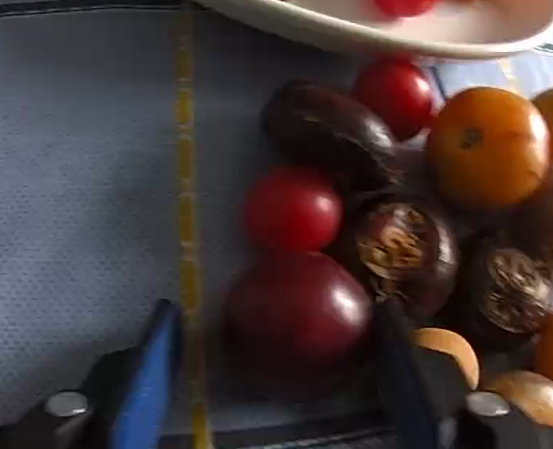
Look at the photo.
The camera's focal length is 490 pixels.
Operator: Pixel [408, 419] and pixel [354, 147]: which of them is farther from the lens?
Robot: Pixel [354, 147].
Operator: Where along the depth axis is pixel [96, 154], counting from the camera in meters?
Robot: Approximately 0.148 m.
Operator: Give me the depth of pixel [70, 229]. (in meters)
Robot: Approximately 0.136 m.
